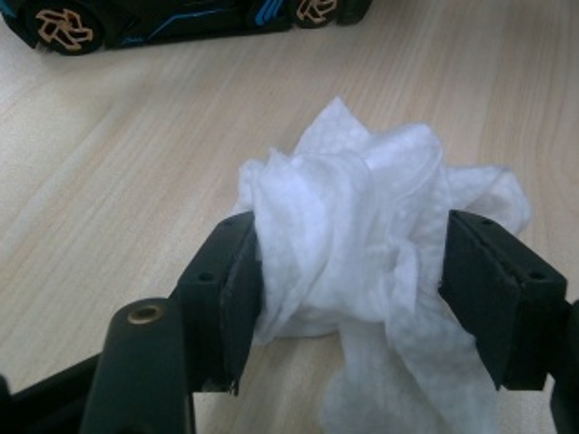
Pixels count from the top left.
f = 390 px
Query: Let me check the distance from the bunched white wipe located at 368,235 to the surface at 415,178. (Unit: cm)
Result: Approx. 2.2 centimeters.
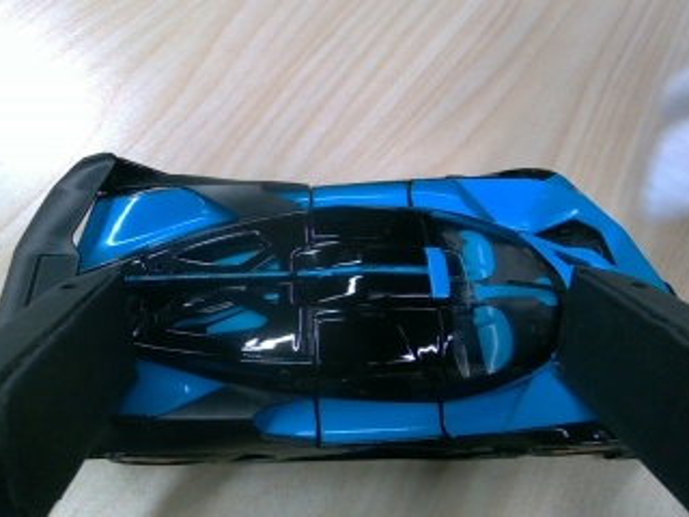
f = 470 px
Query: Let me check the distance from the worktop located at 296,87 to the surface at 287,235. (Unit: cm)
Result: Approx. 8.8 centimeters.
